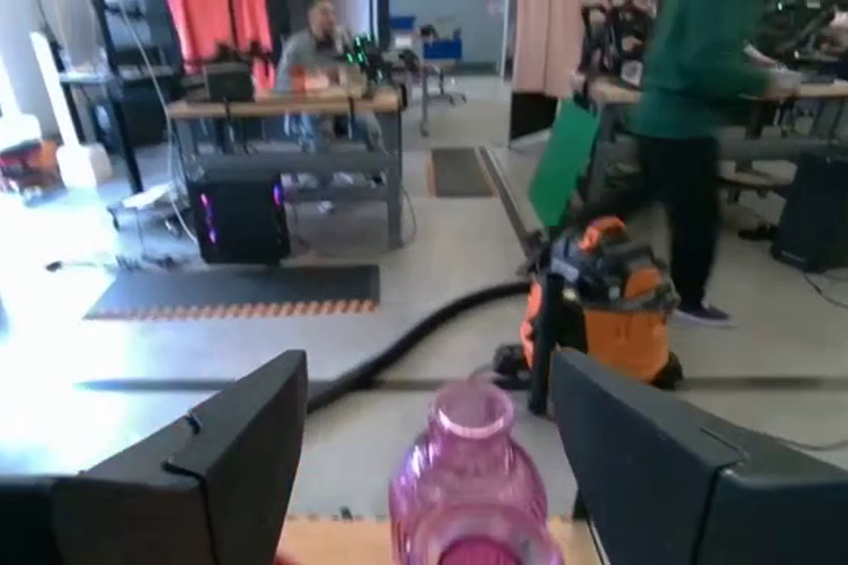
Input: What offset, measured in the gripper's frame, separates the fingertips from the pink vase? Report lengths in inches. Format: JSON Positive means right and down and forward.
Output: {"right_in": 0.7, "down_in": 3.0, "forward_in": 1.7}
